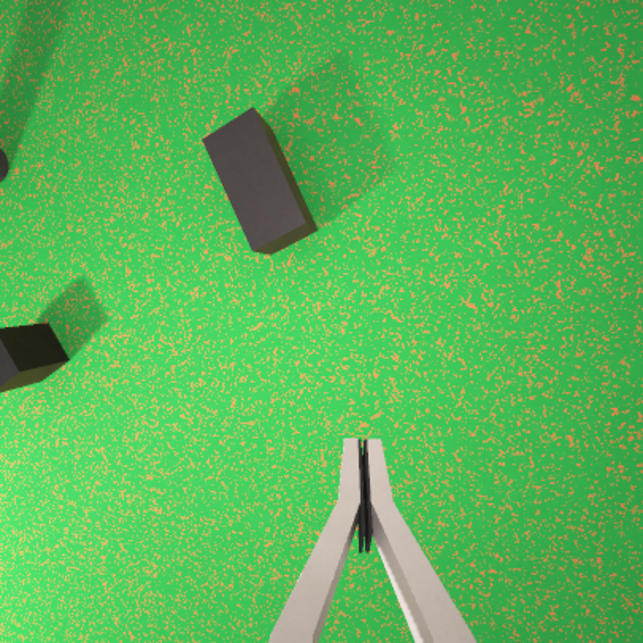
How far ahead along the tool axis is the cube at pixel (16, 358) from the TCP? around 3.8 inches
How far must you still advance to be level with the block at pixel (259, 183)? around 5.1 inches
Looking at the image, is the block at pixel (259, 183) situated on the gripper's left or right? left
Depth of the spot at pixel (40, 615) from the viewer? around 11.5 inches
